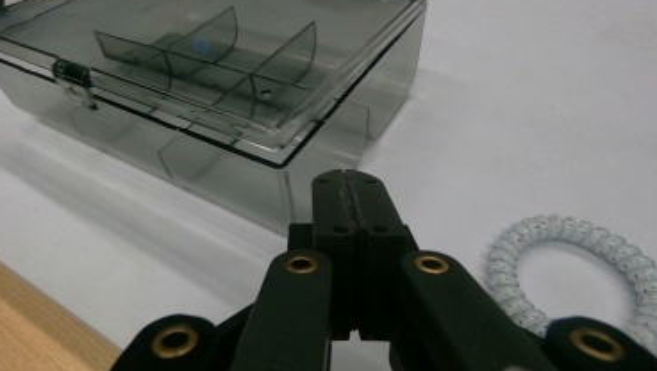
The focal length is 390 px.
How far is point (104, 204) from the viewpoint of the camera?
6.50 inches

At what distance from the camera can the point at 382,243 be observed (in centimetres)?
7.6

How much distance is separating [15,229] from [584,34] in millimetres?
327

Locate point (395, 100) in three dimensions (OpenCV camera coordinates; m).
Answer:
(0.032, -0.041, 0.190)

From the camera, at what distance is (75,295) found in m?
0.14

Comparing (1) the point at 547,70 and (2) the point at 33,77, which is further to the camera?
(1) the point at 547,70

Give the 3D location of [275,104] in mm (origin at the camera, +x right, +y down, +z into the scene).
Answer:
(-26, -40, 193)

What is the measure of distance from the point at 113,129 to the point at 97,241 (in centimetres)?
4.6

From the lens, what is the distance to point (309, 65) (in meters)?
0.23

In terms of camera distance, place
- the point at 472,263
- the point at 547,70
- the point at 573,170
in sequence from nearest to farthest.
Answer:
1. the point at 472,263
2. the point at 573,170
3. the point at 547,70

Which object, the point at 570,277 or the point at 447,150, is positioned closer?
the point at 570,277

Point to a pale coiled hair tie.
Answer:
[586, 277]

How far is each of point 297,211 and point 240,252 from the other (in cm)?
3.2

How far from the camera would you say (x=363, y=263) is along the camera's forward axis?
78mm

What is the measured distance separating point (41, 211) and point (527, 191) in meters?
0.21

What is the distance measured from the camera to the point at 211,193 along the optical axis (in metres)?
0.15

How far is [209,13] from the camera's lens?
0.824ft

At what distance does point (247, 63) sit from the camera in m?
0.24
